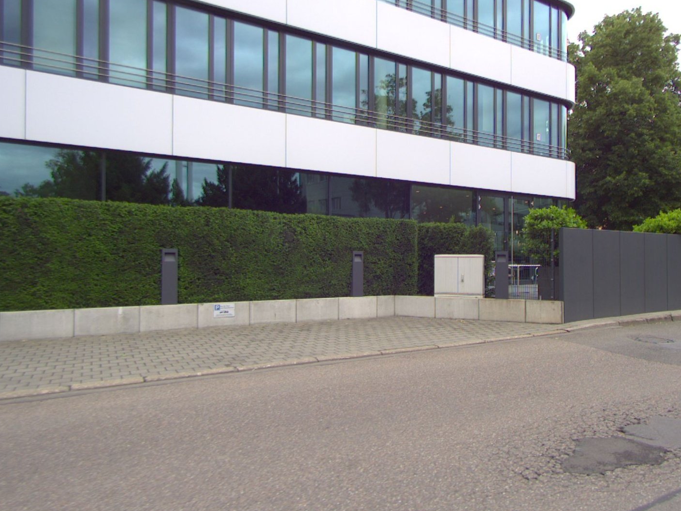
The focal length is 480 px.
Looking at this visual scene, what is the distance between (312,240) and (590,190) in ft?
75.3

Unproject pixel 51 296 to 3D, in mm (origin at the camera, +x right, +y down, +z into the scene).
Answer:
(-4783, 647, 8308)

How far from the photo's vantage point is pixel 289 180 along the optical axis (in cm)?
3174

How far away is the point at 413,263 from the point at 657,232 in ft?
20.3

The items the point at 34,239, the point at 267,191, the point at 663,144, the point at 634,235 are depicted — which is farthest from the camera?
the point at 267,191

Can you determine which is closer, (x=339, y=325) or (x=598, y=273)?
(x=339, y=325)

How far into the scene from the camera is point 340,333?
8.24m

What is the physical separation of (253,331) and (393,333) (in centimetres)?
246

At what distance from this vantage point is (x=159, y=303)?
8.96 m

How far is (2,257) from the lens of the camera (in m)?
7.97

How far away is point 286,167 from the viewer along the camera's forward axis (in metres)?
12.5

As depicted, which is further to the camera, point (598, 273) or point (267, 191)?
point (267, 191)

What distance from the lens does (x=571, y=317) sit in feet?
31.2

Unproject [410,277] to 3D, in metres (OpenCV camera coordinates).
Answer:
(1.66, 0.49, 11.14)

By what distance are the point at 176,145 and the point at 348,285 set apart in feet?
16.3

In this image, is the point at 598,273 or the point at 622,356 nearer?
the point at 622,356

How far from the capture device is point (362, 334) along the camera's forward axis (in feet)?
27.1

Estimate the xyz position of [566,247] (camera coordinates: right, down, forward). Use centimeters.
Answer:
(481, -17, 981)

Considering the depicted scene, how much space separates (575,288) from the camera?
32.5 ft

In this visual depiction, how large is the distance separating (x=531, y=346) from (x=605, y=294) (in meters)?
4.28

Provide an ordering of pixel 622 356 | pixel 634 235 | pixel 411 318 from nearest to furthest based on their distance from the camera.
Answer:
1. pixel 622 356
2. pixel 411 318
3. pixel 634 235

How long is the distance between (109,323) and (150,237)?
159 cm

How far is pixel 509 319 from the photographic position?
973 cm
